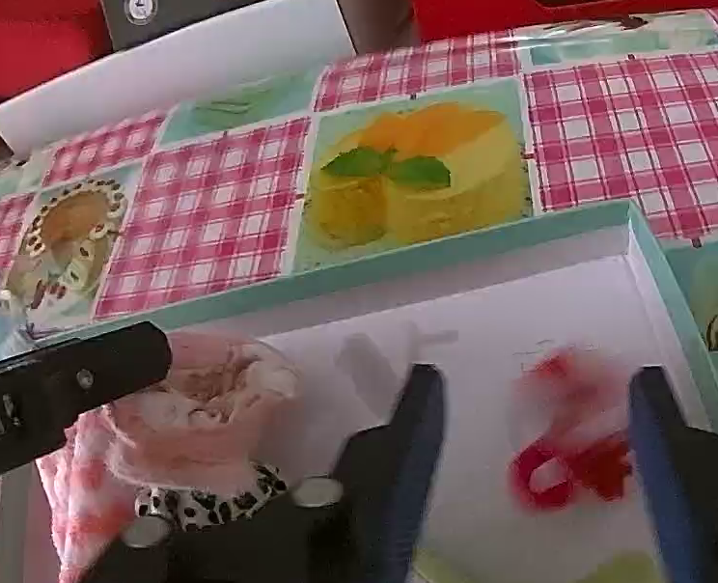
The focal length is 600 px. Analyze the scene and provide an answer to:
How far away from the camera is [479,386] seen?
210 mm

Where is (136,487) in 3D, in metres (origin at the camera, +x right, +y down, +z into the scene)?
(-0.081, 0.068, 0.189)

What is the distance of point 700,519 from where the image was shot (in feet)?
0.213

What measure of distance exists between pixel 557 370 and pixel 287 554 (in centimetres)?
15.2

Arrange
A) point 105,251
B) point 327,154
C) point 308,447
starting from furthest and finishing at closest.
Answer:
1. point 105,251
2. point 327,154
3. point 308,447

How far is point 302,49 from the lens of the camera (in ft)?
1.348

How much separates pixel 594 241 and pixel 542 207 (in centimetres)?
4.3

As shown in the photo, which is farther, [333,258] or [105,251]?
[105,251]

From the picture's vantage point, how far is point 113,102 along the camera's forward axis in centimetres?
46.9

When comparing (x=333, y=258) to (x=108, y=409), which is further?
(x=333, y=258)

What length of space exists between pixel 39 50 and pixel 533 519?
529 millimetres

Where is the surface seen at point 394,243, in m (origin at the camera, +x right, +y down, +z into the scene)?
(0.016, -0.021, 0.266)

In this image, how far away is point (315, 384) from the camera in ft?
0.776

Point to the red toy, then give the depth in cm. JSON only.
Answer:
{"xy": [569, 462], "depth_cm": 18.2}

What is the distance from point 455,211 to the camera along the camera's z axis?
0.264 meters

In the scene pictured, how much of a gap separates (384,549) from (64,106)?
0.532m

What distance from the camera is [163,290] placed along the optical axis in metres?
0.304

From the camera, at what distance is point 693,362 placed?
0.165m
